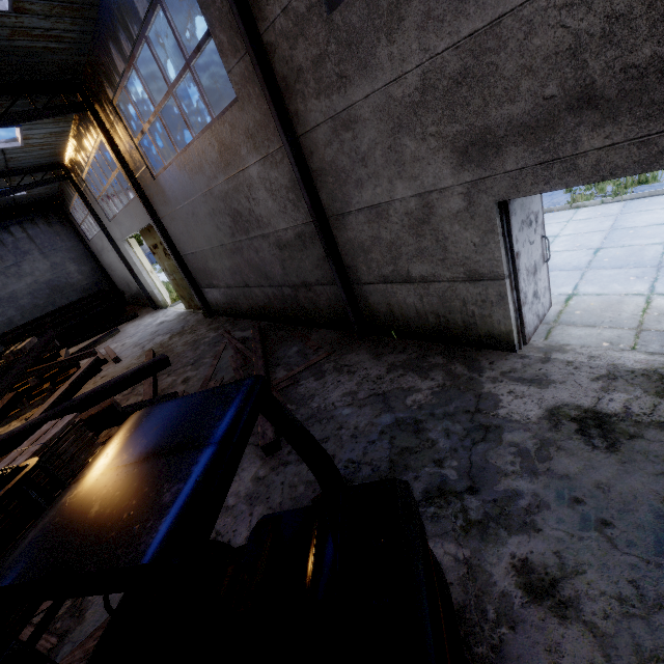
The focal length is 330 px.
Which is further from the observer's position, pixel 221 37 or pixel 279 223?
pixel 279 223

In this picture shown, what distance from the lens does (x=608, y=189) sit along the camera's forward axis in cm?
957

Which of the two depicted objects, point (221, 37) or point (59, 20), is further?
point (59, 20)

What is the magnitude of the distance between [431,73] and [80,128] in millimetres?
13577

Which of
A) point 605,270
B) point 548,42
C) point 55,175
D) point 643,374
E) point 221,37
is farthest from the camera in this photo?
point 55,175

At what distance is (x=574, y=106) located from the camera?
3.05 metres

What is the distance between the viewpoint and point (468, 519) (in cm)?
312

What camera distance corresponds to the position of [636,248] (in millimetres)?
6332

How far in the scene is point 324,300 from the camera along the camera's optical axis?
743 cm

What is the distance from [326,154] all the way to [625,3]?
3.55 metres

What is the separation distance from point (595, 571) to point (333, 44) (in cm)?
603

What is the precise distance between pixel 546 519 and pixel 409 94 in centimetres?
466

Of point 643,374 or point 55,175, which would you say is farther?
point 55,175

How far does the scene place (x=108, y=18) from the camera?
711cm

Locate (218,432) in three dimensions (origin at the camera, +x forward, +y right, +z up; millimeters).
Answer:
(1546, -529, -466)

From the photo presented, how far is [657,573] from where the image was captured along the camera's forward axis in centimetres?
235

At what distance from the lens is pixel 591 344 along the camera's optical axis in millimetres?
4602

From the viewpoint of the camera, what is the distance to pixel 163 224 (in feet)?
37.5

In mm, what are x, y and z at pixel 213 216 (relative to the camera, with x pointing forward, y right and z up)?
(8750, -3131, 3049)

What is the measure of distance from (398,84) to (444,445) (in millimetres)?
4320

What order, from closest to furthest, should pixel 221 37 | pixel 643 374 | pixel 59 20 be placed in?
pixel 643 374 < pixel 221 37 < pixel 59 20

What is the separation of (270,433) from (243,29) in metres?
5.80

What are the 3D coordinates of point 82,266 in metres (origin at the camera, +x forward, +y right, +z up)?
(22.72, -17.07, 4.51)
